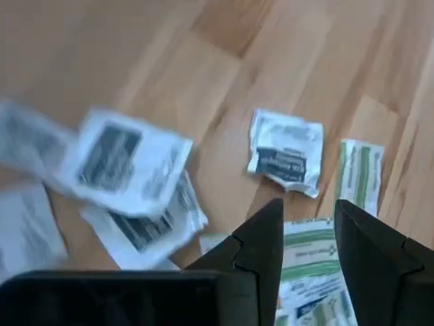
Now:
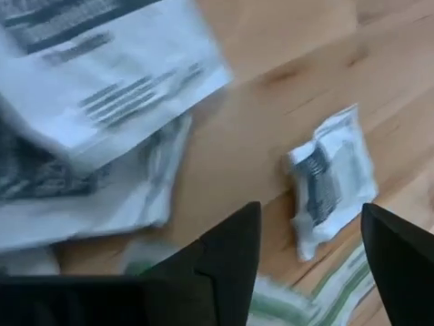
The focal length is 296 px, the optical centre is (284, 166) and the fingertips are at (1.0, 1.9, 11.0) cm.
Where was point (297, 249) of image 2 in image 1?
[305, 195]
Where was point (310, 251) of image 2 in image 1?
[313, 192]
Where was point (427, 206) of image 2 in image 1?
[387, 113]
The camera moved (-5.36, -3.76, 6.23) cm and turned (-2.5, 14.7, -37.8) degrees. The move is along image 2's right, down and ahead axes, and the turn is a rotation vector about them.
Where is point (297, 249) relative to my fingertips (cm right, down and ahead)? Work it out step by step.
In image 1: (305, 195)
Lens distortion: small
With the camera's turn undone = (305, 195) rotated by (2.5, -14.7, 37.8) degrees = (215, 166)
Disparity in y = 166 - 249 = -83 px
Pixels from centre = 166 - 166 = 0 px
Depth = (focal length * move down - pixels from centre * move ahead) / disparity = (296 * (-3.76) - 0 * 6.23) / (-83) = (-1112.96 - 0) / (-83) = -1112.96 / (-83) = 13.4 cm
Right of the camera = (x - centre x) * depth / focal length = (297 - 284) * 13.4 / 296 = 0.6 cm
Down from the camera = (y - centre y) * depth / focal length = (249 - 166) * 13.4 / 296 = 3.8 cm
Offset = (right, down, depth) - fingertips = (0.6, 3.8, 13.4) - (1.0, 1.9, 11.0) = (-0.4, 1.9, 2.4) cm
Is that point where the fingertips would close? no
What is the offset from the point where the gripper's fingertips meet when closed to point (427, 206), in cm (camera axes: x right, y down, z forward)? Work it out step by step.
In image 1: (387, 113)
Lens distortion: small
With the camera's turn undone = (387, 113) rotated by (2.5, -14.7, 37.8) degrees = (326, 151)
Disparity in x = 326 - 427 = -101 px
Pixels from centre = 326 - 284 = 42 px
Depth = (focal length * move right - pixels from centre * move ahead) / disparity = (296 * (-5.36) - 42 * 6.23) / (-101) = (-1586.56 - 261.66) / (-101) = -1848.22 / (-101) = 18.3 cm
Right of the camera = (x - centre x) * depth / focal length = (427 - 284) * 18.3 / 296 = 8.8 cm
Down from the camera = (y - centre y) * depth / focal length = (206 - 166) * 18.3 / 296 = 2.5 cm
Offset = (right, down, depth) - fingertips = (8.8, 2.5, 18.3) - (1.0, 1.9, 11.0) = (7.8, 0.6, 7.3) cm
Is that point where the fingertips would close? no
